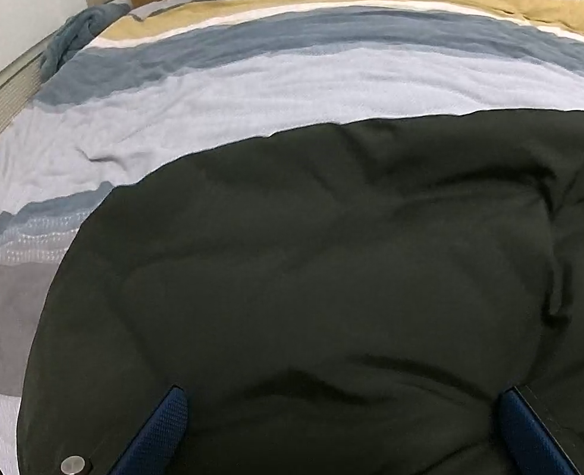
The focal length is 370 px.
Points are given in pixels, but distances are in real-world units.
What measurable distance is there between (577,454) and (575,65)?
800 millimetres

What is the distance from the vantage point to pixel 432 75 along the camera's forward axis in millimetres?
482

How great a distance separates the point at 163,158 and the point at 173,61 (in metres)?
0.37

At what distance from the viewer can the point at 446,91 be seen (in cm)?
44.8

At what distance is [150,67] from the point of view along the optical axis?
0.68m

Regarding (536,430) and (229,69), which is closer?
(536,430)

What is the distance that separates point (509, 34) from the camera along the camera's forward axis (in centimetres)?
62.3

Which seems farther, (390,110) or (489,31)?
(489,31)

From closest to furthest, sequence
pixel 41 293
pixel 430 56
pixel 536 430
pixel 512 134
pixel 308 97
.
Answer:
1. pixel 536 430
2. pixel 512 134
3. pixel 41 293
4. pixel 308 97
5. pixel 430 56

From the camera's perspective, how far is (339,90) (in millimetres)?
472

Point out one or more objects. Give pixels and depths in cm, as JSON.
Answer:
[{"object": "striped bed cover", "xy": [276, 78], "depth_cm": 52.2}]

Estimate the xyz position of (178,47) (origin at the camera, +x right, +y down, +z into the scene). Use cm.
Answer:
(-27.0, -43.4, 73.4)

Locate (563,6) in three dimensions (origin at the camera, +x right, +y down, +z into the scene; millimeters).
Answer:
(772, -749, 725)

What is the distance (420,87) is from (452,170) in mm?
380

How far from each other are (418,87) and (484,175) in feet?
1.24

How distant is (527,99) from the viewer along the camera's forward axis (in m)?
0.42

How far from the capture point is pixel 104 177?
0.43 meters

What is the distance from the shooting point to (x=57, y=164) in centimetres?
49.0
